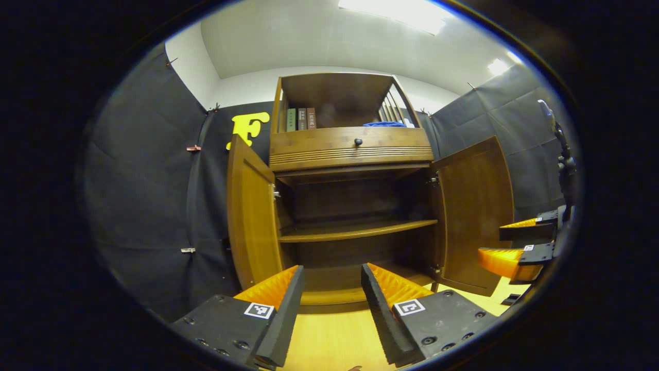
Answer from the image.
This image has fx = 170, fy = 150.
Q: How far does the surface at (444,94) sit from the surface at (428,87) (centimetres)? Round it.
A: 31 centimetres.
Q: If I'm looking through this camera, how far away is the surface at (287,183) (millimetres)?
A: 679 millimetres.
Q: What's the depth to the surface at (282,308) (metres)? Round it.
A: 0.07 metres.
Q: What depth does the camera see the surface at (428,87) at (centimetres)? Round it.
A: 159 centimetres.
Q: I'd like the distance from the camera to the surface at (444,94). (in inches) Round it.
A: 63 inches.
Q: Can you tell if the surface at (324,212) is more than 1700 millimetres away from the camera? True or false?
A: False.
